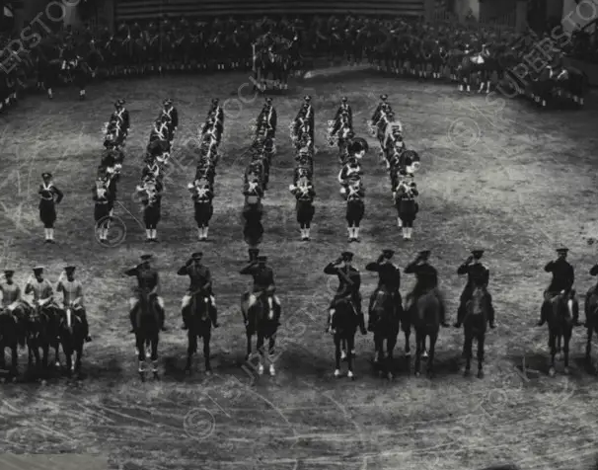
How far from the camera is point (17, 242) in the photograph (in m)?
23.6

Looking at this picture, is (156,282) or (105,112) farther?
(105,112)

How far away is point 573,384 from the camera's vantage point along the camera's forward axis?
17.2 m

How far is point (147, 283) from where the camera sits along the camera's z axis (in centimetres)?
1681

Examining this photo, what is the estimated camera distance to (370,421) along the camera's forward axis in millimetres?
16105

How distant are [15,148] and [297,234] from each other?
10.7 metres

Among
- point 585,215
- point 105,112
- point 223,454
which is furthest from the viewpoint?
point 105,112

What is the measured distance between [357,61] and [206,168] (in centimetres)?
2038

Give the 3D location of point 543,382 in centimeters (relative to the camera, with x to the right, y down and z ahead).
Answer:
(354, 214, 1731)

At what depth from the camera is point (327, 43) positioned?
143 ft

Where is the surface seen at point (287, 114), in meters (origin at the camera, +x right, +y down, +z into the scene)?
(-0.34, -3.56, 35.05)

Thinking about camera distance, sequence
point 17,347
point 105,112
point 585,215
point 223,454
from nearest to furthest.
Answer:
1. point 223,454
2. point 17,347
3. point 585,215
4. point 105,112

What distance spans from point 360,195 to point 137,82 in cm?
1856

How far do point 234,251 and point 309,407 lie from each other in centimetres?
712

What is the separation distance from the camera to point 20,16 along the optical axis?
49492 mm

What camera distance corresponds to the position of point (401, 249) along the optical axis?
2310 cm

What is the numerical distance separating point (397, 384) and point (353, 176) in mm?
7493

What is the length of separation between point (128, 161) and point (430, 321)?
14.5 m

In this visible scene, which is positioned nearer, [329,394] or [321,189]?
[329,394]

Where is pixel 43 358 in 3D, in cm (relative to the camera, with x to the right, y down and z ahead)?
(-372, 180, 1724)

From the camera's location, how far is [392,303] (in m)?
17.0

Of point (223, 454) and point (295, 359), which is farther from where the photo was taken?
point (295, 359)

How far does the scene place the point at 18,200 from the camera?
26.5 metres
